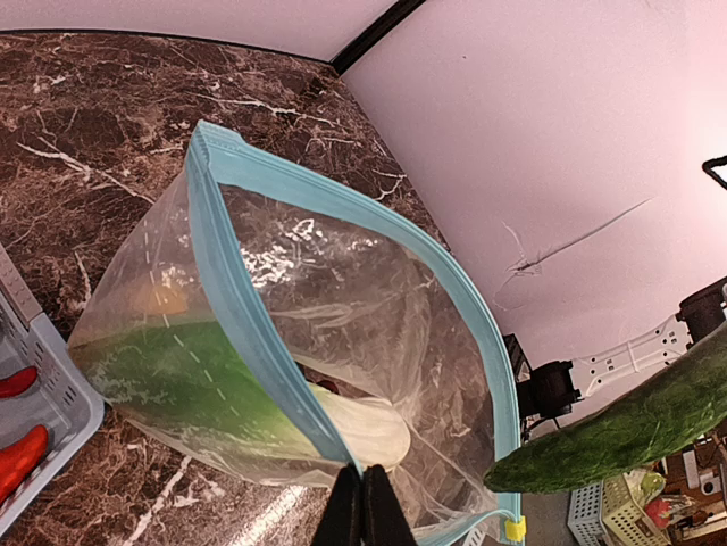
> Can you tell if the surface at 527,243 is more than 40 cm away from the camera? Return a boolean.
True
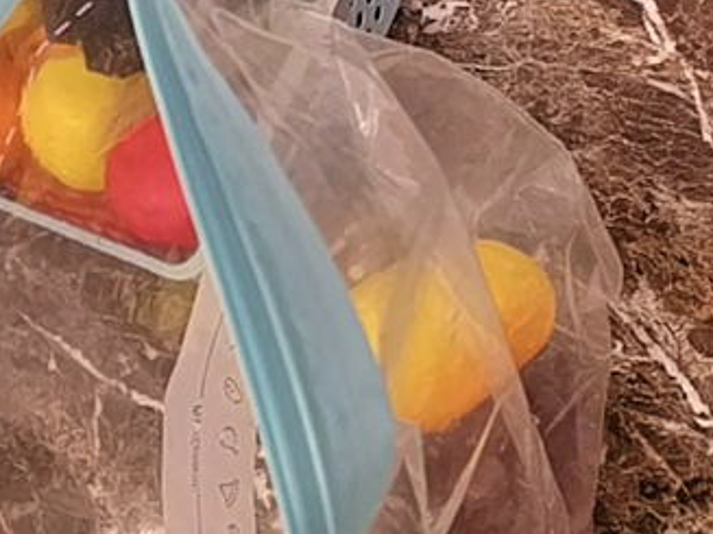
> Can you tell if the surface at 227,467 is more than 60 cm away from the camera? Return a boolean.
False
